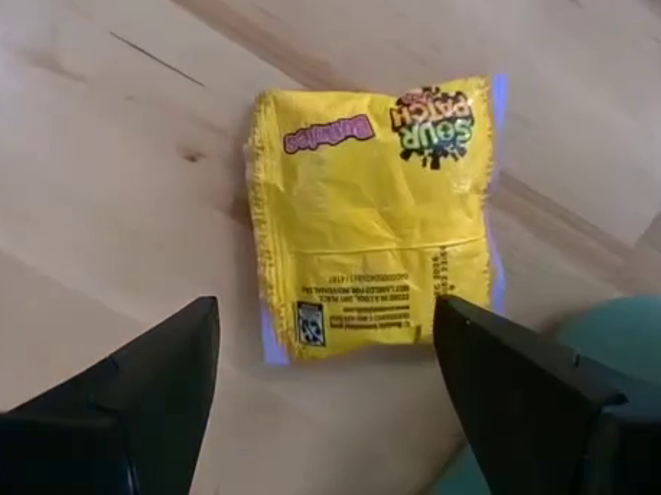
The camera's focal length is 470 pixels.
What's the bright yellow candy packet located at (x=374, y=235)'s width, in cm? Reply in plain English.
The bright yellow candy packet located at (x=374, y=235) is approximately 6.5 cm in width.
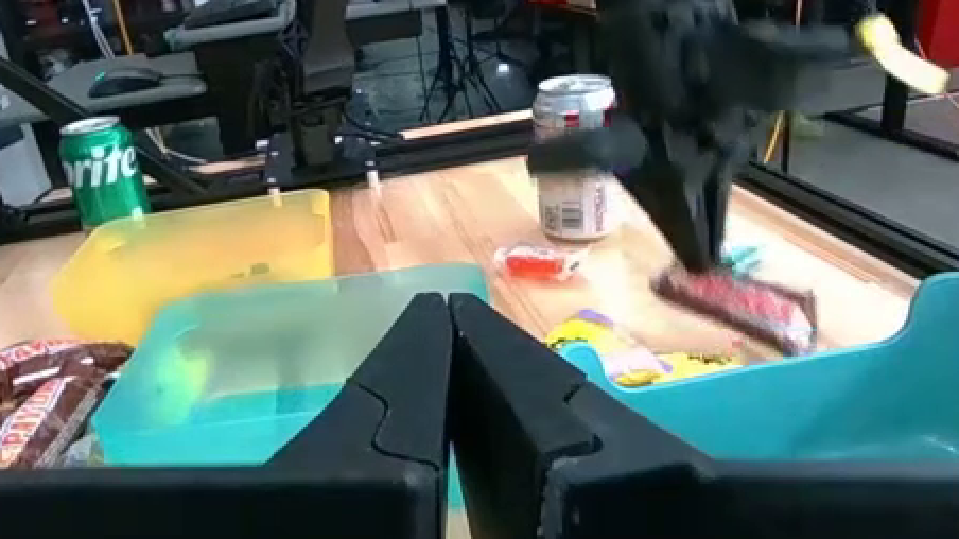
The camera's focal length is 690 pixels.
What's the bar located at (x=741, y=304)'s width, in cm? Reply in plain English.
The bar located at (x=741, y=304) is approximately 3.0 cm in width.
